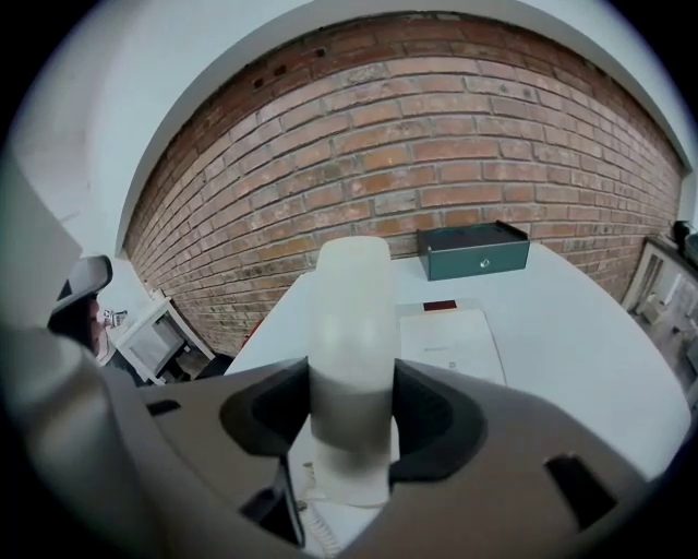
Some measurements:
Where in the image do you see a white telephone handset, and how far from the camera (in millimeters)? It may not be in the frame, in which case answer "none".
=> (352,318), 60 millimeters
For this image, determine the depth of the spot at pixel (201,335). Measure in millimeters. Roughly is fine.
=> roughly 1126 millimeters
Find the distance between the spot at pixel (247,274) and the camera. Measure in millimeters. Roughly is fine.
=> roughly 631 millimeters
